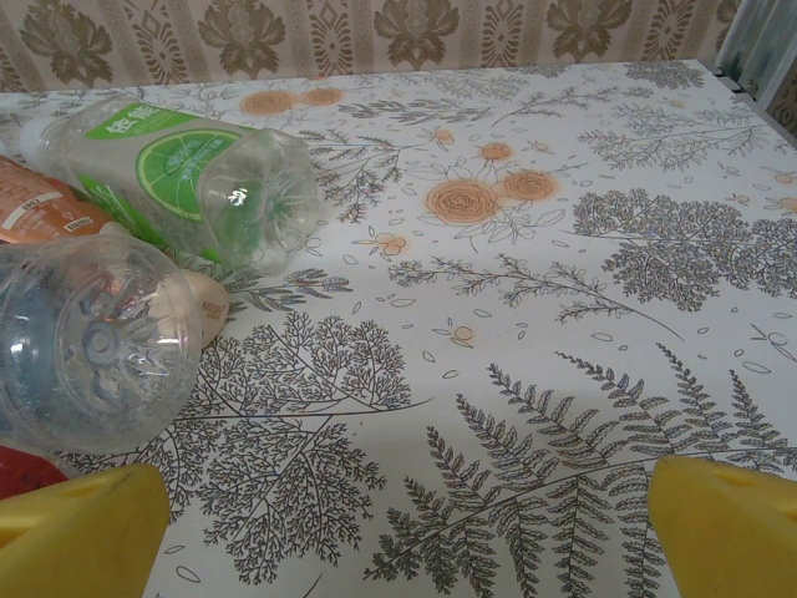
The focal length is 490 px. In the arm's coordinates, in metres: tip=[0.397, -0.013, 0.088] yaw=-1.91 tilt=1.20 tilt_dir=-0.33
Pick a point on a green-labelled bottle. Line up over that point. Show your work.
Green-labelled bottle: pixel (188, 175)
Spot straight below the gripper: (414, 584)
Offset right in the picture ~ -0.090 m
Offset up in the picture ~ 0.141 m
Picture right, in the arm's axes = (cos(yaw), sin(yaw)) = (cos(-1.91), sin(-1.91)) = (-0.333, -0.943)
Picture up, in the arm's axes = (-sin(yaw), cos(yaw)) = (0.943, -0.333)
Move = offset right * picture right + offset up * picture up = -0.090 * (-0.333, -0.943) + 0.141 * (0.943, -0.333) = (0.163, 0.038) m
New position = tip + move = (0.397, -0.013) + (0.163, 0.038) = (0.560, 0.025) m
Length of the move = sqrt(0.163**2 + 0.038**2) = 0.167 m
Lined up to begin with (within 0.02 m)? 0.167 >= 0.02, so no
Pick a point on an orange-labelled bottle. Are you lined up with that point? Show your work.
Orange-labelled bottle: pixel (31, 206)
Spot straight below the gripper: (414, 584)
Offset right in the picture ~ -0.149 m
Offset up in the picture ~ 0.124 m
Picture right, in the arm's axes = (cos(yaw), sin(yaw)) = (cos(-1.91), sin(-1.91)) = (-0.333, -0.943)
Picture up, in the arm's axes = (-sin(yaw), cos(yaw)) = (0.943, -0.333)
Move = offset right * picture right + offset up * picture up = -0.149 * (-0.333, -0.943) + 0.124 * (0.943, -0.333) = (0.167, 0.099) m
New position = tip + move = (0.397, -0.013) + (0.167, 0.099) = (0.564, 0.086) m
Length of the move = sqrt(0.167**2 + 0.099**2) = 0.194 m
Lined up (within 0.02 m)? 0.194 >= 0.02, so no
